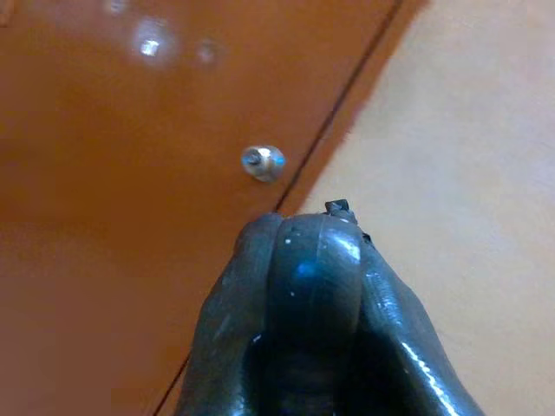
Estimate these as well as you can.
Question: Tell me how far into the scene the surface at (256, 227) sits, measured from the camera. Answer in cm. Roughly is fine. Tell me briefly.
Answer: Around 8 centimetres.

Question: What's the depth to the surface at (360, 274) in cm? Roughly is fine. Answer in a sentence.
Answer: It's 6 centimetres away.

Question: Depth-wise, which is further back, the surface at (470, 141) or the surface at (368, 283)? Answer in a sentence.
Answer: I'd go with the surface at (470, 141).

Question: camera to the surface at (270, 182) distance pls
Answer in cm. Roughly is fine. Answer in a sentence.
Answer: That's 51 centimetres.

Question: If I'm looking through this camera, how far away is the surface at (265, 163) in cm? Roughly is fine. Tell me briefly.
Answer: Estimated at 50 centimetres.

